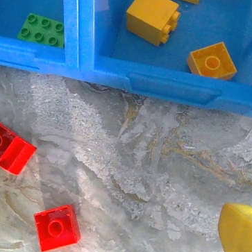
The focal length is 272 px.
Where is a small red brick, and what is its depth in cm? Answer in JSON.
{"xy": [57, 227], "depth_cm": 23.0}
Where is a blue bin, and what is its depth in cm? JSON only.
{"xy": [85, 67], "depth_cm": 22.2}
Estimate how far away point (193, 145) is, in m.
0.25
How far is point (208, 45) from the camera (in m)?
0.27
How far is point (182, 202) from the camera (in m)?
0.24
